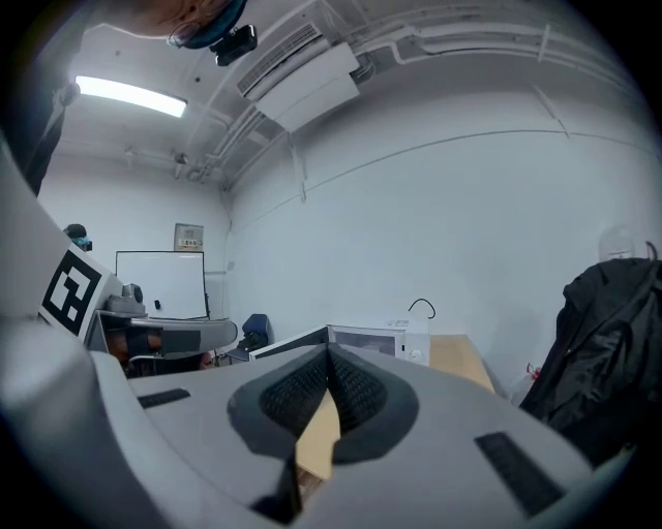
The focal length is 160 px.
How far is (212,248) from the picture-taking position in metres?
2.038

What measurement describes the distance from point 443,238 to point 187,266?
2536 millimetres

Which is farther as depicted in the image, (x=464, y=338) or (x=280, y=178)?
(x=280, y=178)

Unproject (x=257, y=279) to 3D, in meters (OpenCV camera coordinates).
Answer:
(-0.909, 0.180, 1.803)

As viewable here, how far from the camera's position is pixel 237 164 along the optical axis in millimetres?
1932

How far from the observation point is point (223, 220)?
221.0 centimetres

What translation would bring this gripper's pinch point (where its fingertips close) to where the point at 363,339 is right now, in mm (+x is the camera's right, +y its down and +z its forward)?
(138, 250, 485)

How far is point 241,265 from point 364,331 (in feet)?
6.628

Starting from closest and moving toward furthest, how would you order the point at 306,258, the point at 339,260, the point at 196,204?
the point at 339,260 < the point at 306,258 < the point at 196,204

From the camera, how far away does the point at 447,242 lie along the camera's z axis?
32.76 inches

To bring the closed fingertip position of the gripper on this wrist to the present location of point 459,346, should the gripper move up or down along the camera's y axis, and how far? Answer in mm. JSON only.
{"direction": "down", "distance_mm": 388}

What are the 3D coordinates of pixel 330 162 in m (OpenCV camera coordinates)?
(-0.007, -0.948, 1.293)

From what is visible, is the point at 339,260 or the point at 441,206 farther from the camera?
the point at 339,260

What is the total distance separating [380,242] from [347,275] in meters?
0.351

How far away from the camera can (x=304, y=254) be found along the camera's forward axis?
1410 mm

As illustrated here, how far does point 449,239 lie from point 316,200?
3.638ft

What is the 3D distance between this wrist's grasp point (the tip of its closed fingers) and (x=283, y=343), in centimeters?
45.3

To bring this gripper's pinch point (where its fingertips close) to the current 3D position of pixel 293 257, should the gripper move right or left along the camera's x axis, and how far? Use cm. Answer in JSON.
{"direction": "left", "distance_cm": 36.1}

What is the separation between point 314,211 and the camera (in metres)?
1.363

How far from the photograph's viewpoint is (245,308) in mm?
1951

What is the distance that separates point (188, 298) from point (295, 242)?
150.3 centimetres

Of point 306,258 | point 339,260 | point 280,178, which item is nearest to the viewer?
point 339,260

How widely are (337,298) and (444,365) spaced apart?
0.846 meters

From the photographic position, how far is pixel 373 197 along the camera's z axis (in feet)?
3.560

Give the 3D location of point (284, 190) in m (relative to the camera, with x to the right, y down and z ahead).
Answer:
(-0.510, -0.820, 1.588)

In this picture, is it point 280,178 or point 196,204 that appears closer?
point 280,178

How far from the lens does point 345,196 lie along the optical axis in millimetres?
1204
